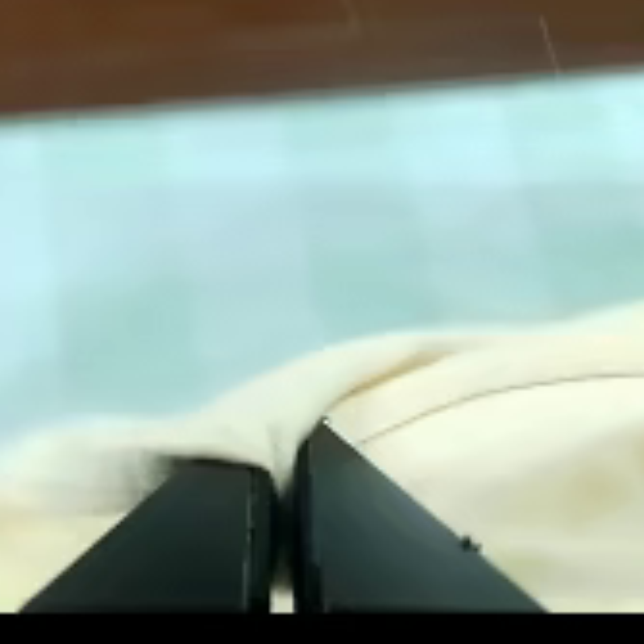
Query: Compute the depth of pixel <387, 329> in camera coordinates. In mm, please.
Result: 287 mm
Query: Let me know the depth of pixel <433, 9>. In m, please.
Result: 0.323 m
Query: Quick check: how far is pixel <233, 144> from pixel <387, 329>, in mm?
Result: 77 mm
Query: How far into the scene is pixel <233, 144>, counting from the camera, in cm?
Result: 29.4 cm
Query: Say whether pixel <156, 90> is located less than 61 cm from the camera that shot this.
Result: yes
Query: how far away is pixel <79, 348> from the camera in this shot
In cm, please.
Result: 26.7 cm
